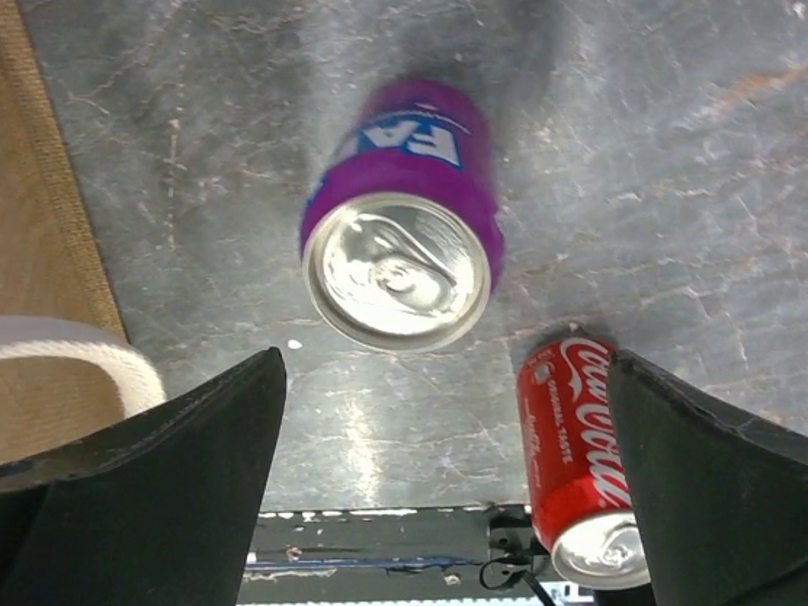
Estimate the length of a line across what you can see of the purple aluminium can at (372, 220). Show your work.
Physical size ≈ 5.8 cm
Opposite edges: (301, 230), (495, 204)
Size in pixels = √((495 - 301)² + (230 - 204)²) = 196 px
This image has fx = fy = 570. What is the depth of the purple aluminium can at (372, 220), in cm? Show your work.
Depth = focal length · physical size / size in pixels = 570 · 5.8 / 196 = 16.9 cm
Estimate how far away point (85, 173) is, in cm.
27.0
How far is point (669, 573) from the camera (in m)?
0.108
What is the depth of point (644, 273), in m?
0.293
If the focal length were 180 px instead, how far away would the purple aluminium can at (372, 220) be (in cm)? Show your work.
Depth = focal length · physical size / size in pixels = 180 · 5.8 / 196 = 5.3 cm
